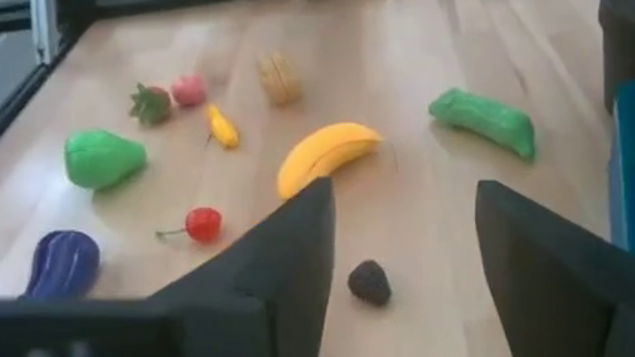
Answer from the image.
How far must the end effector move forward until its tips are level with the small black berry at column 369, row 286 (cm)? 14.4
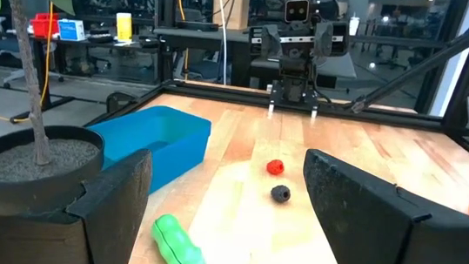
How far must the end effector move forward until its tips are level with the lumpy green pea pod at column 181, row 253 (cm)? 10.3
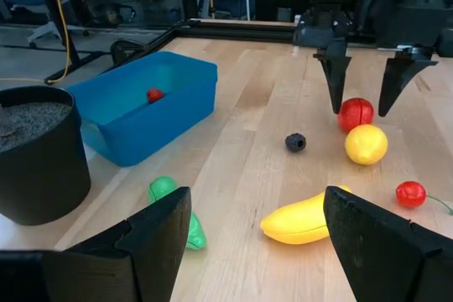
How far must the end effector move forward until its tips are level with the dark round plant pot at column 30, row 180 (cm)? 10.4
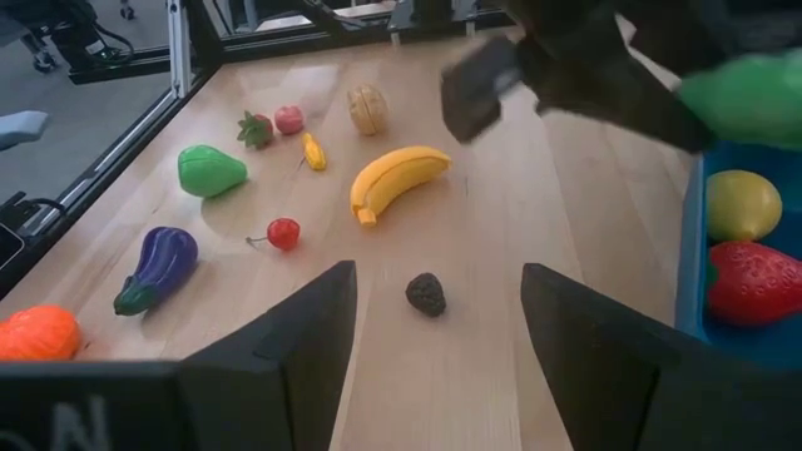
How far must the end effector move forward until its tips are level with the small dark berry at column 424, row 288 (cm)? 13.1
